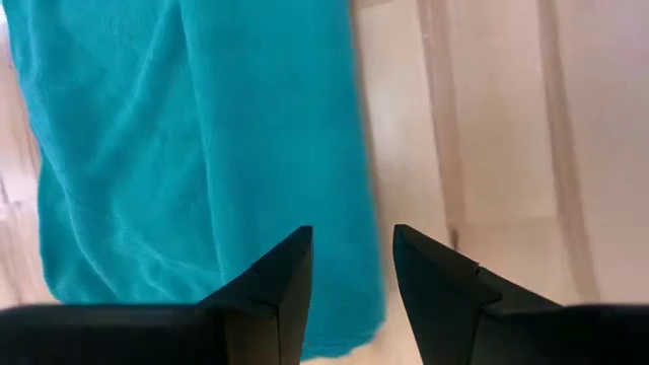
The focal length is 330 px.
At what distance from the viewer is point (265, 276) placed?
0.222 ft

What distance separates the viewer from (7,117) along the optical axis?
0.801ft

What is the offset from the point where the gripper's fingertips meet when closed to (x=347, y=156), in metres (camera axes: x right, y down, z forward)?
(-0.001, -0.033, 0.046)

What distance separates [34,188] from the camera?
24.1cm

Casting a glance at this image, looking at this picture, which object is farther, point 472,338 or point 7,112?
point 7,112

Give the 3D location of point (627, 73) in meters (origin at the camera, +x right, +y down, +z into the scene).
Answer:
(0.114, -0.043, 0.124)

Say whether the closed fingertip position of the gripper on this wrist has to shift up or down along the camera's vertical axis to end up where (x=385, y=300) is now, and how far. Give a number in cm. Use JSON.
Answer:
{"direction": "down", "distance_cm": 3.8}

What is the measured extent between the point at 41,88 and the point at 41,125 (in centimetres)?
2.3

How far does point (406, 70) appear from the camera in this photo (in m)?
0.148

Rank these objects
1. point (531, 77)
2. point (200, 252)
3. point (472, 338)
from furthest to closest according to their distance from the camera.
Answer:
1. point (200, 252)
2. point (531, 77)
3. point (472, 338)

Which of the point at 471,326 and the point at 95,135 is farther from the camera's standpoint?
the point at 95,135

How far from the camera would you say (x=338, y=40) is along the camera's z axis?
0.152 metres

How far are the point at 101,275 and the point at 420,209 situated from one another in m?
0.210

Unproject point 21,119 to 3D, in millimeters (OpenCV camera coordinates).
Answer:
(-224, -49, 239)

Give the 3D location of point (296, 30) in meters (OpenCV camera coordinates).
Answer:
(-0.014, -0.073, 0.154)

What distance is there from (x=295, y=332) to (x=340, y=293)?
0.089 metres

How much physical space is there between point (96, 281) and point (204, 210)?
0.110m

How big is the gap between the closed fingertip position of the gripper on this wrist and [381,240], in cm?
5.4

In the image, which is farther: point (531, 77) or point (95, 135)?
point (95, 135)

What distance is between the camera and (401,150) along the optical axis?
153mm

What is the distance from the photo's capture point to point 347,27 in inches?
5.99

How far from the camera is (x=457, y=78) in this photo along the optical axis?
142 millimetres

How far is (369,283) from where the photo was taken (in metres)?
0.159

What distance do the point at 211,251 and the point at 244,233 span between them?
0.118 ft

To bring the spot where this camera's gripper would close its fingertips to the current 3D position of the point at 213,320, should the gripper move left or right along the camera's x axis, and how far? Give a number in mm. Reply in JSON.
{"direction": "left", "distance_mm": 22}

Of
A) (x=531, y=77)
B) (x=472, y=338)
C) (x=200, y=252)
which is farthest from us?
(x=200, y=252)

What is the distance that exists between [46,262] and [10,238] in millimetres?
56
